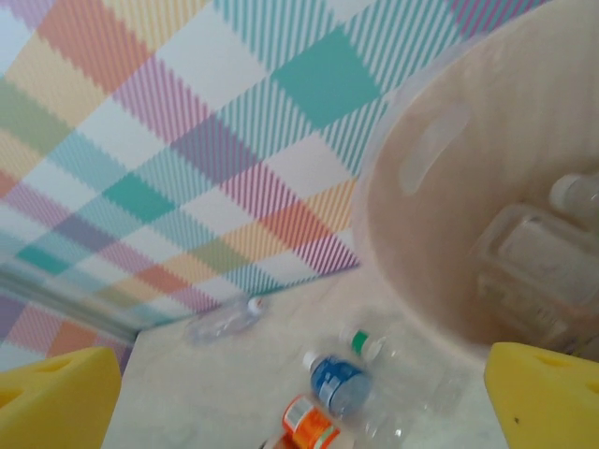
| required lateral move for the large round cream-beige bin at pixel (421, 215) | right |
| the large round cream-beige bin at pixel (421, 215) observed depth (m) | 0.301 |
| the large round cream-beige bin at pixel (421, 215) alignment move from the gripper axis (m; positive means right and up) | 0.101, -0.053 |
